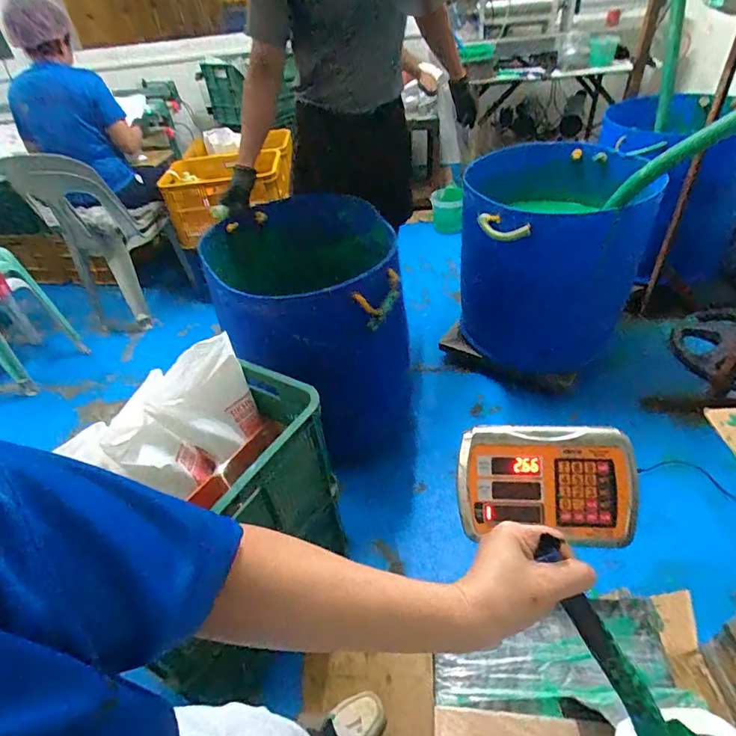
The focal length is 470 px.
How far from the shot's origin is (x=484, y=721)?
0.587 m

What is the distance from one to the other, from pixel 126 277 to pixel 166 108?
0.894m

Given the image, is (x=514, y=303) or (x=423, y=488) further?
(x=514, y=303)

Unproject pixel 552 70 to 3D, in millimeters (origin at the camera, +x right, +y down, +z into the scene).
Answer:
(911, -1470, 2305)

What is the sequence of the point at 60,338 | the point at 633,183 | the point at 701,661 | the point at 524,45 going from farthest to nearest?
the point at 524,45 → the point at 60,338 → the point at 633,183 → the point at 701,661

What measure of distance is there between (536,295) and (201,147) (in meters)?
1.706

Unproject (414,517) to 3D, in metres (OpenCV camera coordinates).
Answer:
(0.145, 0.472, 1.468)

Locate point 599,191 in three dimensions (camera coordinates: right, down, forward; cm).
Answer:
(85.9, -65.4, 173.0)

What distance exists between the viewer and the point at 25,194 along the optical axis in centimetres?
180.0

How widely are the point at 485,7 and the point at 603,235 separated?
4.754 feet

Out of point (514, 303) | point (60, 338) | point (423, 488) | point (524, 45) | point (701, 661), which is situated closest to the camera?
point (701, 661)

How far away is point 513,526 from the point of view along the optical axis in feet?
1.238

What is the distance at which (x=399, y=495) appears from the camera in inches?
60.02

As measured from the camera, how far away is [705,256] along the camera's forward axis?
73.97 inches

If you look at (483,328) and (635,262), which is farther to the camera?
(483,328)

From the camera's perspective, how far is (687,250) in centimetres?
188.1

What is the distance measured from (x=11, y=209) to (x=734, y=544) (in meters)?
3.022

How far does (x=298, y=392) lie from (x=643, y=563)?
1.159 metres

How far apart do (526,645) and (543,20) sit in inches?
106.62

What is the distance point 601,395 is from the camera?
1.755 m

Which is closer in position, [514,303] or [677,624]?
[677,624]

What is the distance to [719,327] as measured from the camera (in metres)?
1.673

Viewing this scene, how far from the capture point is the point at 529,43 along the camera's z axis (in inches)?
92.19
